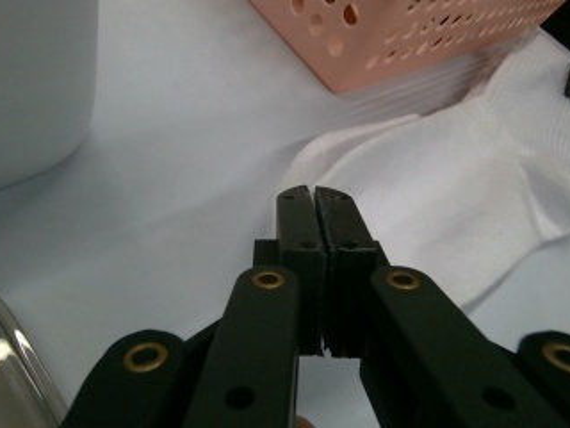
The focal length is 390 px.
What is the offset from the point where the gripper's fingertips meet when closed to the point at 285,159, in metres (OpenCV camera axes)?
(-0.006, -0.031, 0.053)

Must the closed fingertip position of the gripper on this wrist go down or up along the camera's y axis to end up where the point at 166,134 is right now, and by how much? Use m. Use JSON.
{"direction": "up", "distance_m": 0.039}

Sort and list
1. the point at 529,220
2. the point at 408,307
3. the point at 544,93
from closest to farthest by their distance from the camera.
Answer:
the point at 408,307 → the point at 529,220 → the point at 544,93

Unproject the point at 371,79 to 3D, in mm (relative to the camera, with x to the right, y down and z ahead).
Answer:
(46, -73, 210)

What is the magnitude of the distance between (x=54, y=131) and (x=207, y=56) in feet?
0.305

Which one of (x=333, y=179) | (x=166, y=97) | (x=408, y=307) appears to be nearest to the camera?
(x=408, y=307)

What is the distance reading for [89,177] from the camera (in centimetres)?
13.0

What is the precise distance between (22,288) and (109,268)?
0.076 ft

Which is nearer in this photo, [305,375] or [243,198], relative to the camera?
[305,375]

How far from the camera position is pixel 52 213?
11.9 cm

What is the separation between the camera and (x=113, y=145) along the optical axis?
0.139 metres

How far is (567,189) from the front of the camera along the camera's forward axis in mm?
189

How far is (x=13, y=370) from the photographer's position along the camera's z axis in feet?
0.303

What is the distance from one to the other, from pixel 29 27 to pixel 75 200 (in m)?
0.058

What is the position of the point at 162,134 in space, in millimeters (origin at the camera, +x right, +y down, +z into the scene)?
(-48, -31, 150)

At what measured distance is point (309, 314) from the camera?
8.0 centimetres

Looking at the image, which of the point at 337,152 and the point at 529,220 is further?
the point at 529,220

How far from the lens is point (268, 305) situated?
66mm

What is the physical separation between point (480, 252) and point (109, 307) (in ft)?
0.449

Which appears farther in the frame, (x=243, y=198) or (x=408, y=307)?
(x=243, y=198)

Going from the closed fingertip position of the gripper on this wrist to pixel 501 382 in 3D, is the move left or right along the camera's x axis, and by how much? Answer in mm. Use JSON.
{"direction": "right", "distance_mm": 22}

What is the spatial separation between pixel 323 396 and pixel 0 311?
0.095 m

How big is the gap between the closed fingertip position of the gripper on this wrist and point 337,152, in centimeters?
5.4

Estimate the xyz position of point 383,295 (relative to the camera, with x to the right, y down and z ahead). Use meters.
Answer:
(0.017, 0.014, 0.068)

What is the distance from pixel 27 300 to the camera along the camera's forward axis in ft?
0.342

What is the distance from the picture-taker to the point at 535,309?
0.575ft

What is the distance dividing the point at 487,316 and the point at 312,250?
11.8cm
